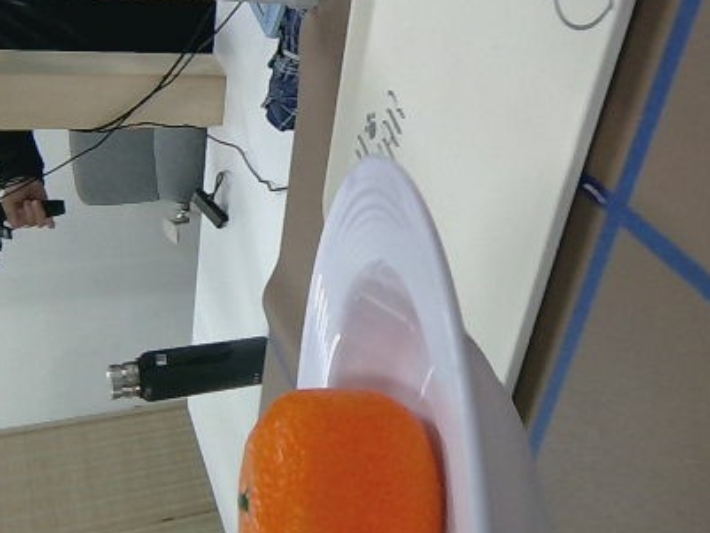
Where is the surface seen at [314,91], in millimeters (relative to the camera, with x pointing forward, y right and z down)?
(683, -34, -148)

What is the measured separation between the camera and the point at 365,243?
241mm

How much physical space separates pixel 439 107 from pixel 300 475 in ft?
1.13

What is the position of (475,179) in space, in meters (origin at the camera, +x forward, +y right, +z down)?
(0.460, 0.068, -0.049)

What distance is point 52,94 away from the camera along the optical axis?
1.26 metres

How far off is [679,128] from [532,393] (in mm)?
174

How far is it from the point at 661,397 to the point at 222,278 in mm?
1190

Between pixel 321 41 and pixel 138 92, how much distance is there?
0.72 m

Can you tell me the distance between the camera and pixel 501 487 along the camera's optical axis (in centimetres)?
14.7

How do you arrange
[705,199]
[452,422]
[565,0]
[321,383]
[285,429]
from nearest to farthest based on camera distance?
[452,422], [285,429], [321,383], [705,199], [565,0]

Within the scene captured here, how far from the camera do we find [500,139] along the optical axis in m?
0.43

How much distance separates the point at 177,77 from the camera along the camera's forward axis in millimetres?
1318

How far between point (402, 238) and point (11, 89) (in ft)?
3.89

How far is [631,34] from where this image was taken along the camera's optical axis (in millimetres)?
338

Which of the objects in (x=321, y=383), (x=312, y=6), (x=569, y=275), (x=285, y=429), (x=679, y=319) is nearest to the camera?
(x=285, y=429)

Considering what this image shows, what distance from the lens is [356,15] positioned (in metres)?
0.57

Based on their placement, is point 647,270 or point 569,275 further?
point 569,275

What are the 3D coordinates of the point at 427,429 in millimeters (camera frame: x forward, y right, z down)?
(210, 18, 41)

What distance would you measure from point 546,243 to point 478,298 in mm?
90

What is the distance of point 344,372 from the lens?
266 millimetres

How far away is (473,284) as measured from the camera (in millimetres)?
473

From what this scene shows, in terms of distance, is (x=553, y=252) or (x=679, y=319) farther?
(x=553, y=252)
